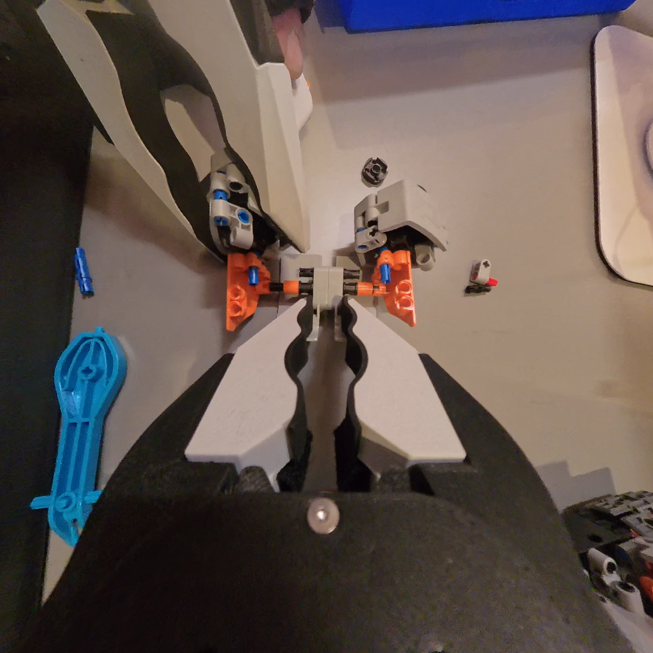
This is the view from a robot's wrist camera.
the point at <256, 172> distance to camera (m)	0.10
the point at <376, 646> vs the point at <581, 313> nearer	point at <376, 646>
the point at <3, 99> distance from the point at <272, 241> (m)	0.14
